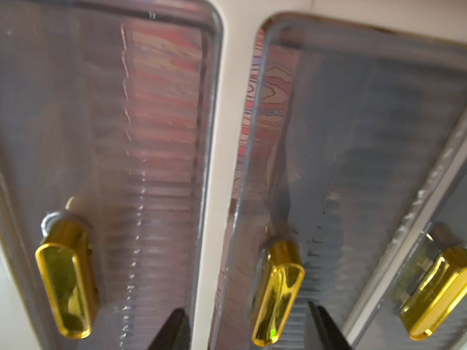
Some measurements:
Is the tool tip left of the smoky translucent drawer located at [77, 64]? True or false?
False.
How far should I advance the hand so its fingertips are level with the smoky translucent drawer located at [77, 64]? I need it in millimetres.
Around 13 millimetres.
